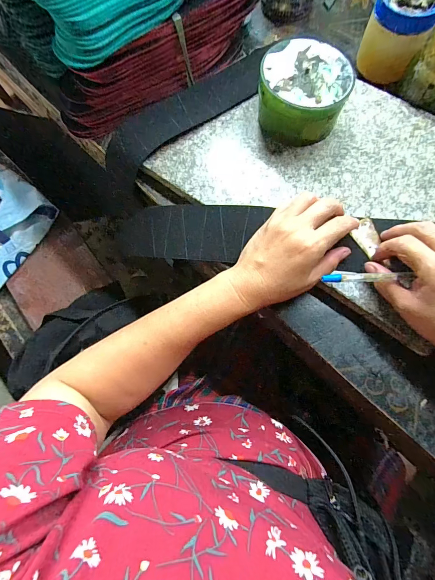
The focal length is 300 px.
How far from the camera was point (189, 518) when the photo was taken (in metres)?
0.20

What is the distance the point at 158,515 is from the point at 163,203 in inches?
12.61

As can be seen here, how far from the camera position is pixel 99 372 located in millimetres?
289

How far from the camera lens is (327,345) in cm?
31.8

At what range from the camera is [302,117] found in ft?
1.09

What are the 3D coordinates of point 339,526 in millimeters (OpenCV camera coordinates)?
(120, 234, 298)

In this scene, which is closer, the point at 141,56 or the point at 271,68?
the point at 271,68

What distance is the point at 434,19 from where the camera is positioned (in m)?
0.34

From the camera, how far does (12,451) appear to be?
0.20 metres

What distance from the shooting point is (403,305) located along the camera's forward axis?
0.28m

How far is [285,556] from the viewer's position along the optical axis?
0.21 metres

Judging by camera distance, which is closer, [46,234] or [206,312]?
[206,312]

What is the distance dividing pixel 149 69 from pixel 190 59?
56 millimetres

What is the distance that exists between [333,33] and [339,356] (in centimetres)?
48.9

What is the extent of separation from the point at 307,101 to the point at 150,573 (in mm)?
415

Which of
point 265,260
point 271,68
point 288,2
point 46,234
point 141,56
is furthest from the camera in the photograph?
point 46,234

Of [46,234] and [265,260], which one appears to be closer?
[265,260]

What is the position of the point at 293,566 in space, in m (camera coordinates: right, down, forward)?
(0.053, 0.194, 0.210)

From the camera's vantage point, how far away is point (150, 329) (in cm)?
30.6

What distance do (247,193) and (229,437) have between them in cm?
28.6

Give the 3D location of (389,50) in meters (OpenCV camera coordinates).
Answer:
(0.220, -0.307, 0.386)

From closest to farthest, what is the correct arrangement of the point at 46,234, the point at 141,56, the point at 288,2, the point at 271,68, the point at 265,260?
the point at 265,260 < the point at 271,68 < the point at 141,56 < the point at 288,2 < the point at 46,234

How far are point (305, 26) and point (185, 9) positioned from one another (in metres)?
0.23
